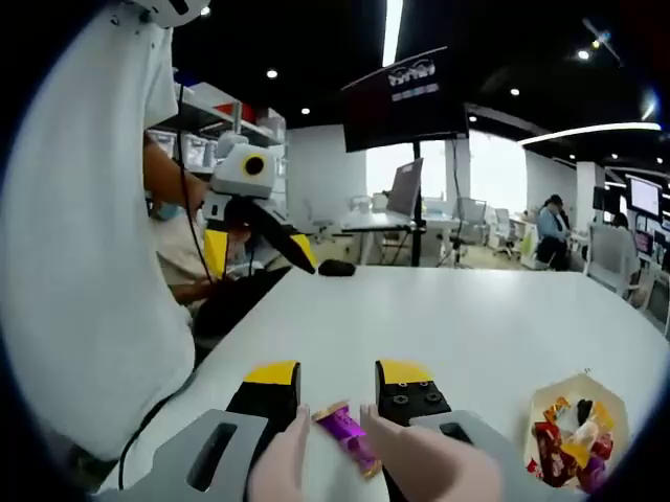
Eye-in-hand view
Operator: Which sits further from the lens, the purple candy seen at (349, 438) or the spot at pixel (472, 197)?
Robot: The spot at pixel (472, 197) is further away.
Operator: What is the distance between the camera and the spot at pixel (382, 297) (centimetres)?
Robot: It's 45.6 cm away.
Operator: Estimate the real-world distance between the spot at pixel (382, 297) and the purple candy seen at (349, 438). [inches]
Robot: It comes to 12.9 in.
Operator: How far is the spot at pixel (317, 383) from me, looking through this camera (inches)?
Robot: The spot at pixel (317, 383) sits about 9.2 in away.
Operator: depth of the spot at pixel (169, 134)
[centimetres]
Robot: It's about 104.8 cm away.
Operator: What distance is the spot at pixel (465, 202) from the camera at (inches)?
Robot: 103.7 in from the camera.
